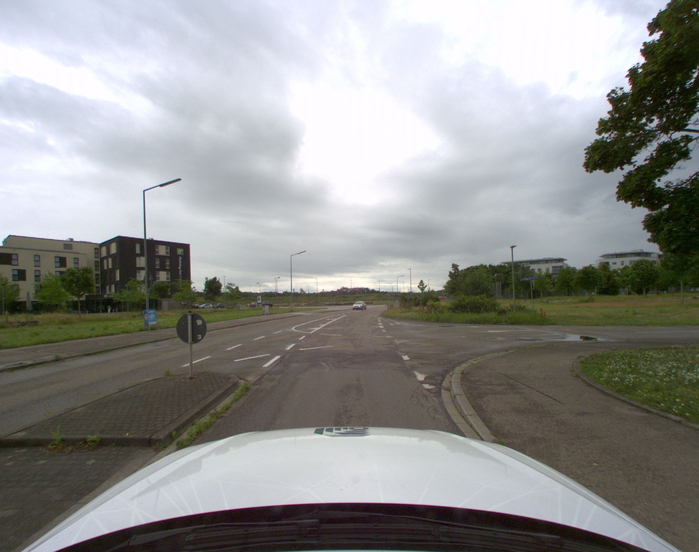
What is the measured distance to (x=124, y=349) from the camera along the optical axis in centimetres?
1207

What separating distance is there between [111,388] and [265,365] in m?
3.27

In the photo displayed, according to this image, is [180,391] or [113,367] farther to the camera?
[113,367]

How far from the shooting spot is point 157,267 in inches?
2965

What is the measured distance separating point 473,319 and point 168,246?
7556 centimetres

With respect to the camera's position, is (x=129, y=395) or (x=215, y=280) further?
(x=215, y=280)

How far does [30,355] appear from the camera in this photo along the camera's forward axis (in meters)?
10.2

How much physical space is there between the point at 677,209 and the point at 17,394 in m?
15.9

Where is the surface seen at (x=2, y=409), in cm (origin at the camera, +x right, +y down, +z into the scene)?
(-543, 206, 487)

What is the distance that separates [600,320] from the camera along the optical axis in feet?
70.1

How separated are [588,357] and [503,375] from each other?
2.99 meters

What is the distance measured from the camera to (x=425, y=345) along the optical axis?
11.8 metres

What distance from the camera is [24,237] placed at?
66.9 m

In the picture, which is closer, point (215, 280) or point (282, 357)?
point (282, 357)

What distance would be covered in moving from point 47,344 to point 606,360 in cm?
1881

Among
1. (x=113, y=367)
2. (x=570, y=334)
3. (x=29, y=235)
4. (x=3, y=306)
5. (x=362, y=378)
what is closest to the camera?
(x=362, y=378)

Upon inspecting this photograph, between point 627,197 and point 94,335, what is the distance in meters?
21.5

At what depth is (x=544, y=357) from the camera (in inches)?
329

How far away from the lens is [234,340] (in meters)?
14.3

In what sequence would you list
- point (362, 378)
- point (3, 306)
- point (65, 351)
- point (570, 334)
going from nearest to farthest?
point (362, 378)
point (65, 351)
point (570, 334)
point (3, 306)

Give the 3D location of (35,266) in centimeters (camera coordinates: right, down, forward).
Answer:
(-6371, -178, 6548)

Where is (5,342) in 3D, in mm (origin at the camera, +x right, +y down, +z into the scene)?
(-15178, 2886, 13935)

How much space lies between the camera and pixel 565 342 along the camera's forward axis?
11.3 meters
